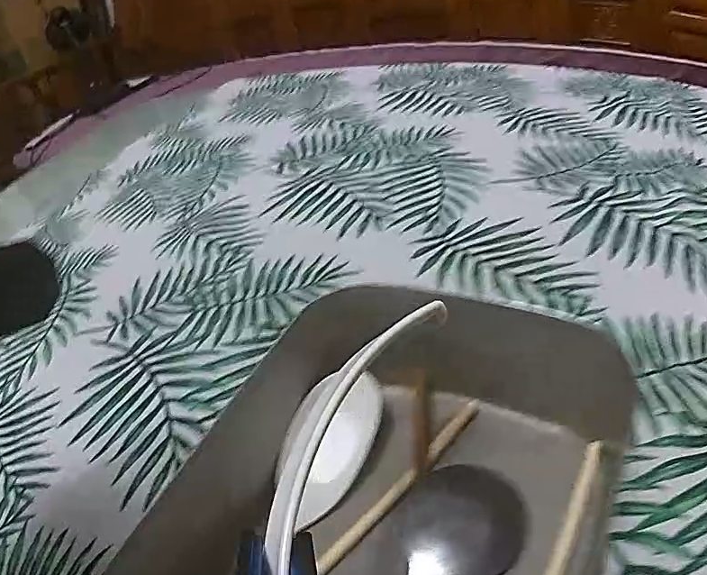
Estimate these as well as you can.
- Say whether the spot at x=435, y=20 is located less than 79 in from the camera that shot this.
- Yes.
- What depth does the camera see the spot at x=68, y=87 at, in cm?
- Roughly 163.1 cm.
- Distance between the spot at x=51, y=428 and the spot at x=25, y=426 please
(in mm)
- Close to 23 mm.
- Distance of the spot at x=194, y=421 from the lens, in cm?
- About 24.9 cm from the camera.
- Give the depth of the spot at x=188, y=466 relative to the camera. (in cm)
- I'd say 15.9 cm.
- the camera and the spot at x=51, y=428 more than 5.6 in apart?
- Yes.
